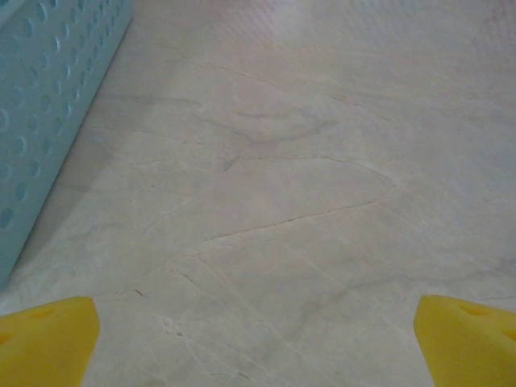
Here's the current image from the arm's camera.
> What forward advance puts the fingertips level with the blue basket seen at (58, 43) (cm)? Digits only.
11.3
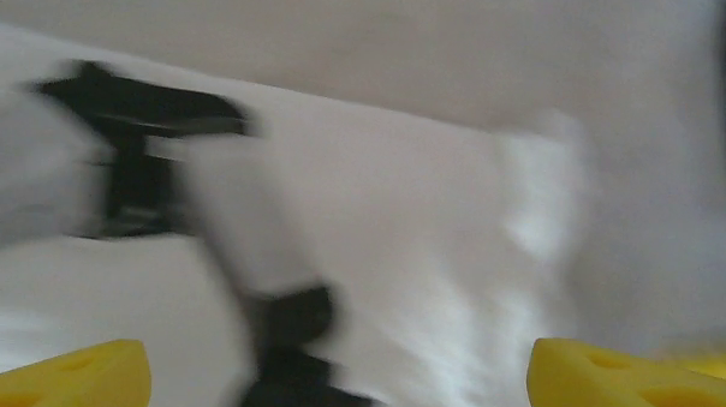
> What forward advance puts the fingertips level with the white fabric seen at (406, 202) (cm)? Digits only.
15.1
